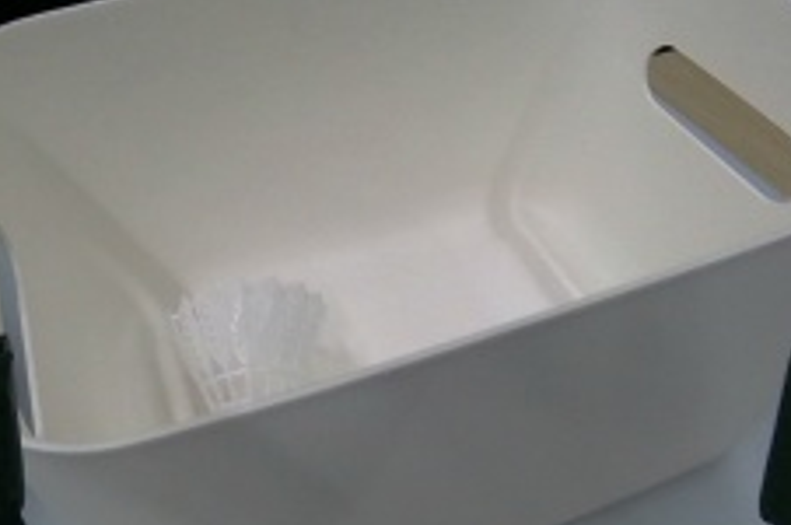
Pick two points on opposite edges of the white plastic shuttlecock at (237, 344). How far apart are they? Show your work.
Actual span ≈ 6.3 cm
Endpoints: (185, 358), (320, 322)
Span in pixels = √((320 - 185)² + (358 - 322)²) = 140 px
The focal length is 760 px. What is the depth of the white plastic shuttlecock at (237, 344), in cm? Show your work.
Depth = focal length · actual span / span in pixels = 760 · 6.3 / 140 = 34.2 cm
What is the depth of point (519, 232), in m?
0.374
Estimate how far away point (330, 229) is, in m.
0.365
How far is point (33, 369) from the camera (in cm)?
23.3
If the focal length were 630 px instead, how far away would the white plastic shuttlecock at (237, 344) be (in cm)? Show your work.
Depth = focal length · actual span / span in pixels = 630 · 6.3 / 140 = 28.4 cm
